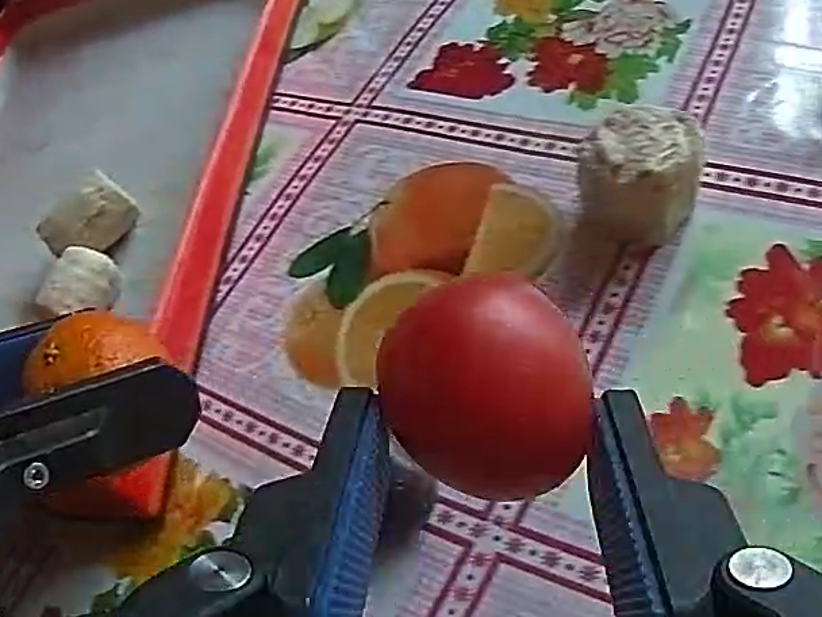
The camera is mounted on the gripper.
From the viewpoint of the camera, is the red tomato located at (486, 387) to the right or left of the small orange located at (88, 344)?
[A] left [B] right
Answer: B
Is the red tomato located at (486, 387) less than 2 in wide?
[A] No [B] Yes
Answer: B
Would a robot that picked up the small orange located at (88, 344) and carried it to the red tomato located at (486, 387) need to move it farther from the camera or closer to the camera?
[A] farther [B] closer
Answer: B
